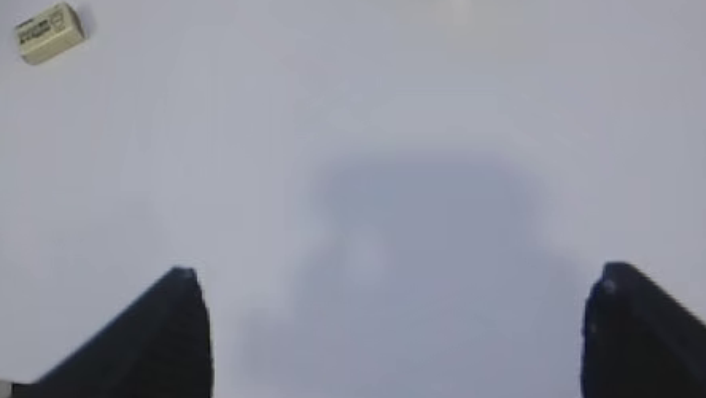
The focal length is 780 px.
Imagine wiping the image blank with a sideways stroke beginning at the right border. Does the pale yellow eraser vanish ahead of the centre point?
=> no
If the pale yellow eraser were knocked straight sideways toward the farther of the photo's left and right edges, which edge would it head for, left or right?
=> right
